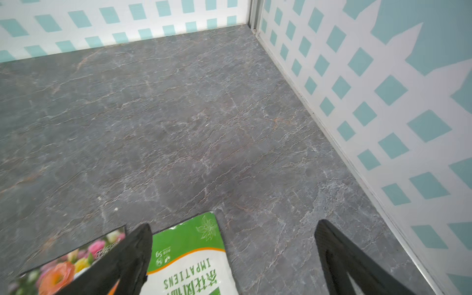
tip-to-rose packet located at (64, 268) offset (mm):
left by 197, then down by 121, then forward by 47
